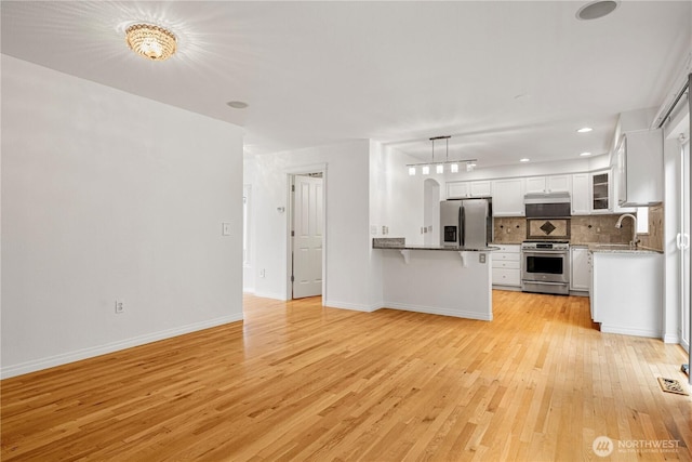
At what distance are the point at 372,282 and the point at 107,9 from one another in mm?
4122

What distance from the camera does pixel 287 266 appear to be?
606 centimetres

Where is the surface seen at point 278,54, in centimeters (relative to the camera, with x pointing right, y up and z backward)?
(-50, 131, -276)

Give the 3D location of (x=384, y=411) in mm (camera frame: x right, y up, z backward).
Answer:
(238, -1120, -2301)

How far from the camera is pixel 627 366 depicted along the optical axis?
3.10 m

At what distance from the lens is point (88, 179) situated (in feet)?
10.8

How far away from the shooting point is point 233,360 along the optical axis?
3217 mm

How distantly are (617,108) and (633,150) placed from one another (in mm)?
477

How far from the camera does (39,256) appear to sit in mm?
2961

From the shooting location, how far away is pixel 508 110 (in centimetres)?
400

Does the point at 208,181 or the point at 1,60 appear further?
the point at 208,181

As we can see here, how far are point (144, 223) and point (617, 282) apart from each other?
506cm

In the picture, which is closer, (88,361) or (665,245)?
(88,361)

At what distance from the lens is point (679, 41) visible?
253cm

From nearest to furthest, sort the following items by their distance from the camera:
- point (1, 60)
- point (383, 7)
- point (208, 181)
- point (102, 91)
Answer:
point (383, 7) → point (1, 60) → point (102, 91) → point (208, 181)

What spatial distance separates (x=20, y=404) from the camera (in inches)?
94.3

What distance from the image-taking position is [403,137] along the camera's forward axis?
5172 millimetres

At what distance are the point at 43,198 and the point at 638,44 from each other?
4608mm

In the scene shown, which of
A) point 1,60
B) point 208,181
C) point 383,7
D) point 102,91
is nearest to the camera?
point 383,7

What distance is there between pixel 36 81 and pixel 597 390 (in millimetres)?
4860

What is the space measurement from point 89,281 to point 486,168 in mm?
6955

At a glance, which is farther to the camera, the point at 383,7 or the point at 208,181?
the point at 208,181

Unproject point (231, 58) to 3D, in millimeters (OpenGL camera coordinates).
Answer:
(-867, 1307, -2820)
